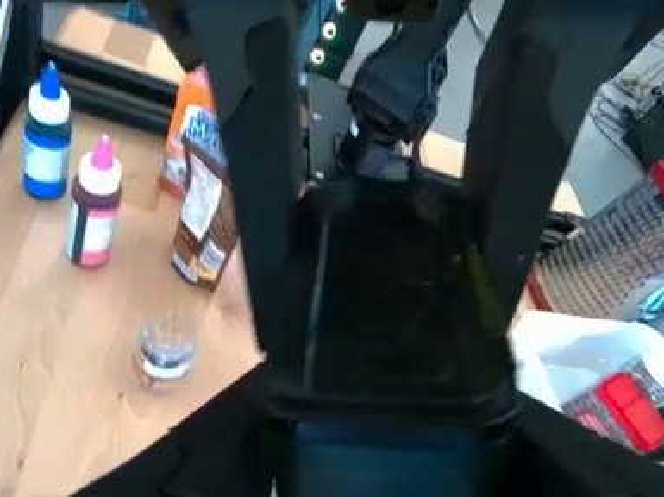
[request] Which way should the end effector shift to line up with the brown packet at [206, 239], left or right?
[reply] left
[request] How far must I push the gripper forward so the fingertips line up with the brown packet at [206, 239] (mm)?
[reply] 340
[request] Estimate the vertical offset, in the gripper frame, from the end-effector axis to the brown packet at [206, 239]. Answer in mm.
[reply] down 61
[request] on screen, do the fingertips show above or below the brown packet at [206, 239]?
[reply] below
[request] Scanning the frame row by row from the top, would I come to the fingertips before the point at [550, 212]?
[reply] no
